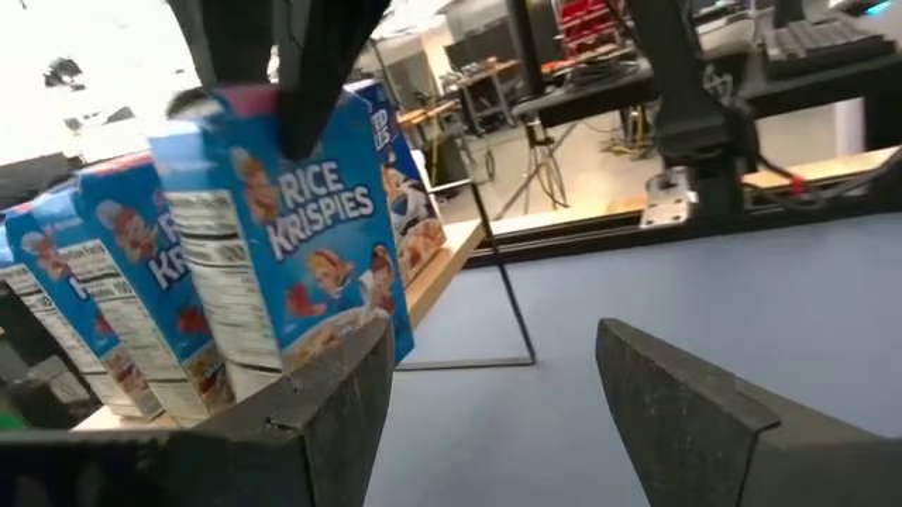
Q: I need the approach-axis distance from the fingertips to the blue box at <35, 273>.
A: Still 10.0 cm.
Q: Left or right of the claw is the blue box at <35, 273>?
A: From what I can see, left.
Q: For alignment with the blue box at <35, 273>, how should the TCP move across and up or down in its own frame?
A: It's 20.7 cm to the left and 2.4 cm down.
